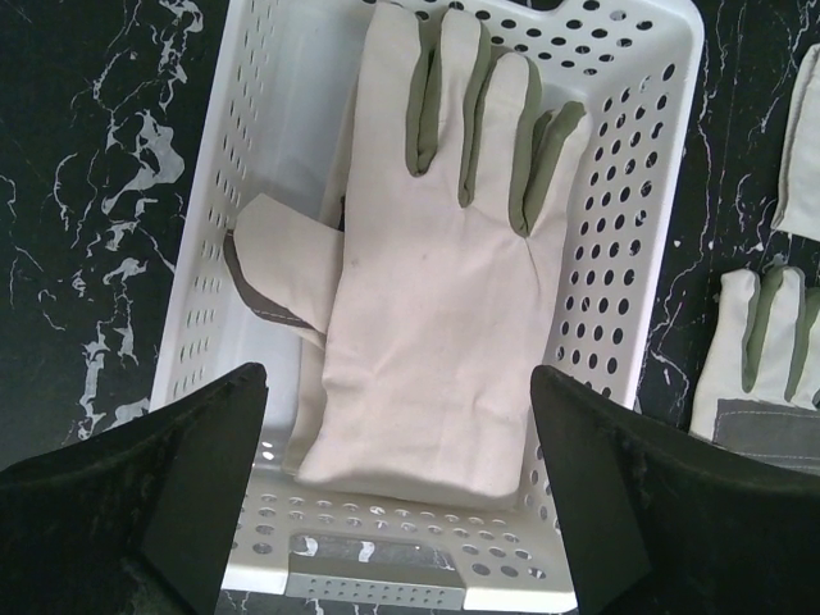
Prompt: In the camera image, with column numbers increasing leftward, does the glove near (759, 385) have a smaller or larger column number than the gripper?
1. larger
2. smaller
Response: 2

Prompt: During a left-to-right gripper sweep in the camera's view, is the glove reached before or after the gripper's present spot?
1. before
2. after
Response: 2

